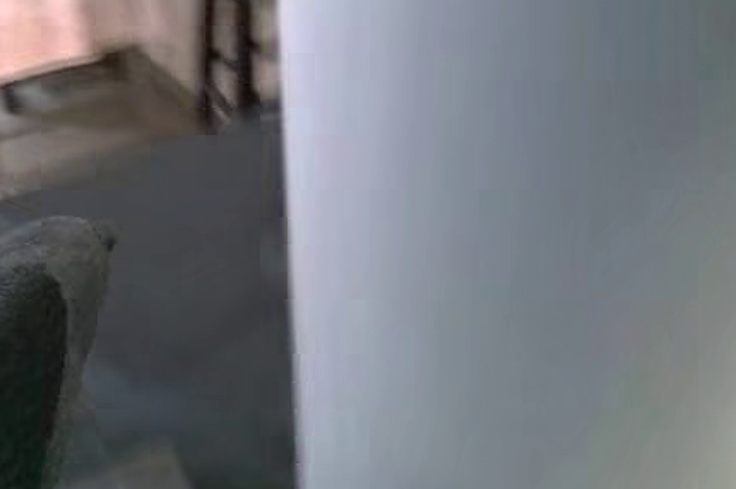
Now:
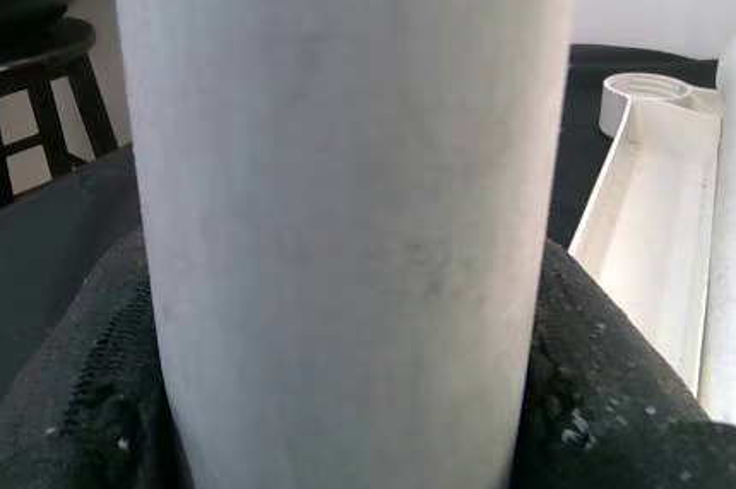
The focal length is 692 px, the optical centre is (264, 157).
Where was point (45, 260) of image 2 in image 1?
[262, 184]
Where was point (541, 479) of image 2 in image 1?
out of view
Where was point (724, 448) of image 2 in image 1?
out of view
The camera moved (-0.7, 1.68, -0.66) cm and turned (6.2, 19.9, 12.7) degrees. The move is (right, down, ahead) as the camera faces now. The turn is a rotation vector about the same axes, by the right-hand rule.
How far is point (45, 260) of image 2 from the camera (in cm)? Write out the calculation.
Same point in image 1: (262, 184)
Lens distortion: small
With the camera's turn undone = (262, 184) rotated by (-6.2, -19.9, -12.7) degrees = (27, 292)
Parallax in y = 292 - 260 = 32 px
Pixels from centre = 292 - 157 = 135 px
Depth = (focal length · move down - pixels from centre · move ahead) / parallax = (692 · 1.68 - 135 · (-0.66)) / 32 = (1162.56 - (-89.1)) / 32 = 1251.66 / 32 = 39.1 cm
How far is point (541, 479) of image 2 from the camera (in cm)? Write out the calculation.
Same point in image 1: out of view, so can't triangulate
Depth by eye ≈ 6.1 cm
